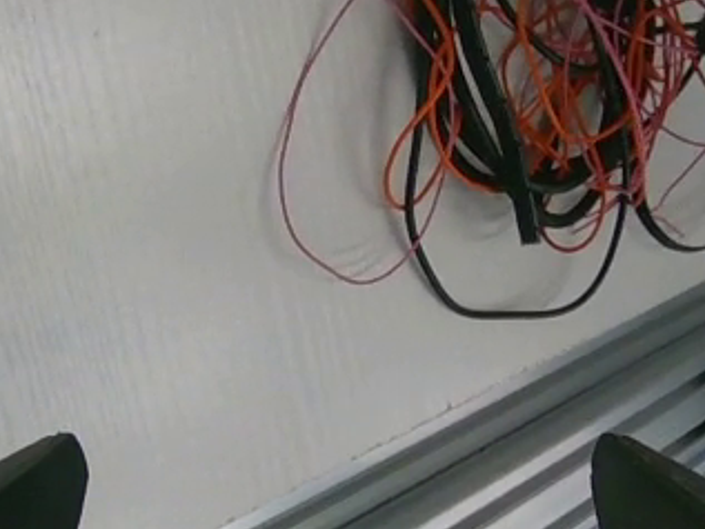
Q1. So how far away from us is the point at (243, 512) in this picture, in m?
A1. 0.285

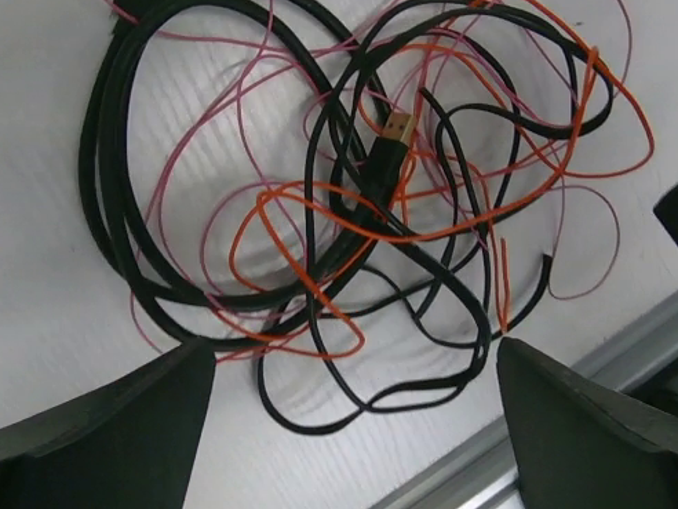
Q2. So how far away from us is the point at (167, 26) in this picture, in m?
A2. 0.206

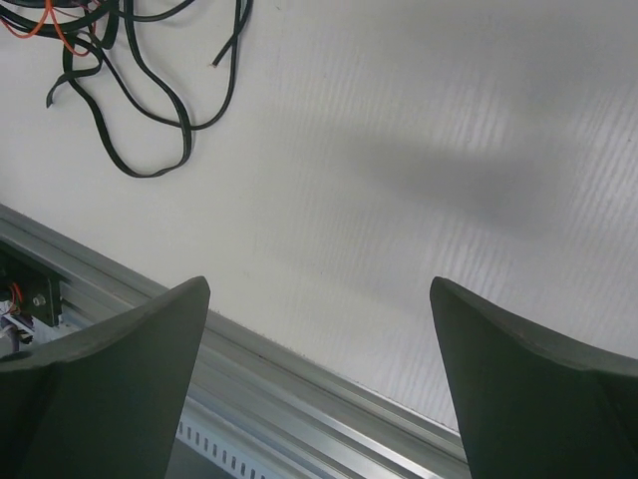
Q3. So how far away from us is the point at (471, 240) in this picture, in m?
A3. 0.216

